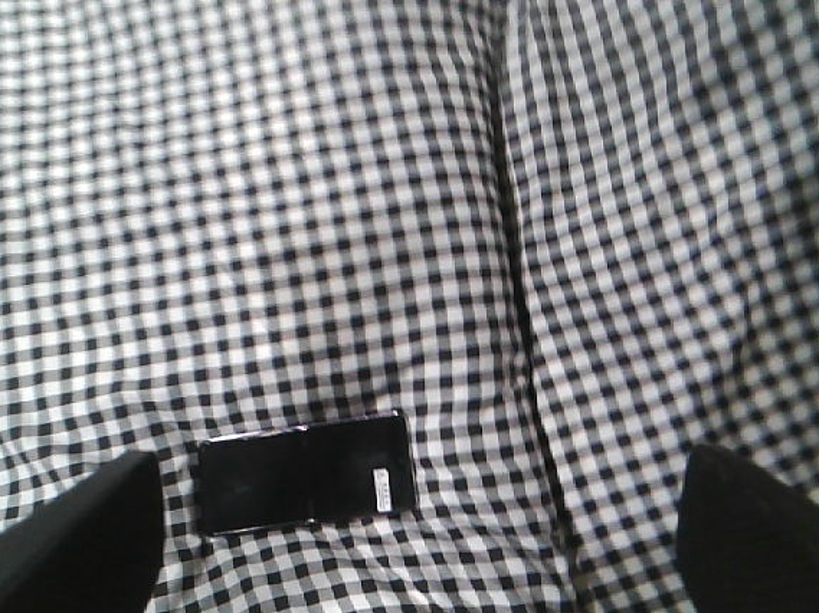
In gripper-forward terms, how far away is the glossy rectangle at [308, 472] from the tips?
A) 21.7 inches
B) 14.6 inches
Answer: B
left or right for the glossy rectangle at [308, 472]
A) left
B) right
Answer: A
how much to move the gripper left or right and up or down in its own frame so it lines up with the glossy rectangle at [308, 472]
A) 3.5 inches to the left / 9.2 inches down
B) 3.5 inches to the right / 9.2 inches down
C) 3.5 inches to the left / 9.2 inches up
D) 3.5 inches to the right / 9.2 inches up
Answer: A
